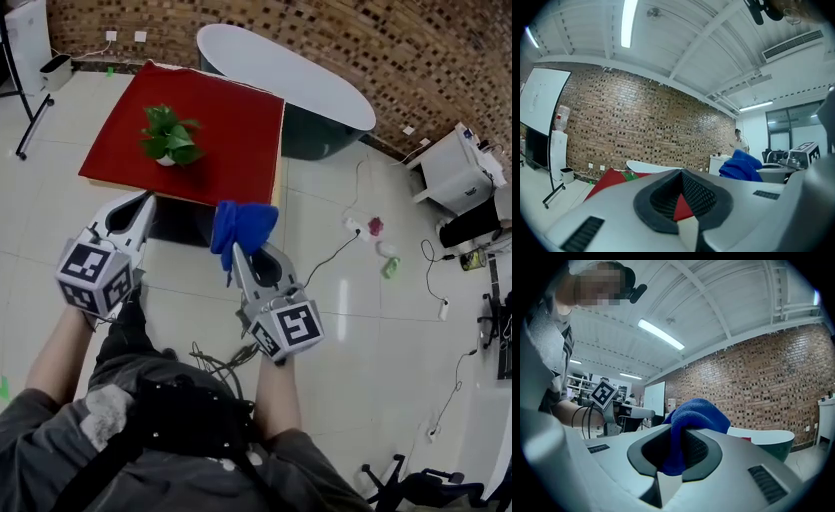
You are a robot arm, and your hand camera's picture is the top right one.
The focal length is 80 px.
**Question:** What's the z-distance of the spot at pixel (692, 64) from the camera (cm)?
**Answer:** Its depth is about 184.3 cm.

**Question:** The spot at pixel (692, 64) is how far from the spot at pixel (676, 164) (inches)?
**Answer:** That's roughly 102.3 in.

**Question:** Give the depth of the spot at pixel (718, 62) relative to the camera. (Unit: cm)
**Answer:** About 160.6 cm.

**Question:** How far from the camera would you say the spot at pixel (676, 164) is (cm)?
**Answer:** It's about 195.0 cm away.

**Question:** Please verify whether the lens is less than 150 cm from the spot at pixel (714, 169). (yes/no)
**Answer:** no

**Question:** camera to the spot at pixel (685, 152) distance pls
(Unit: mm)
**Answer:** Somewhere near 2124 mm.

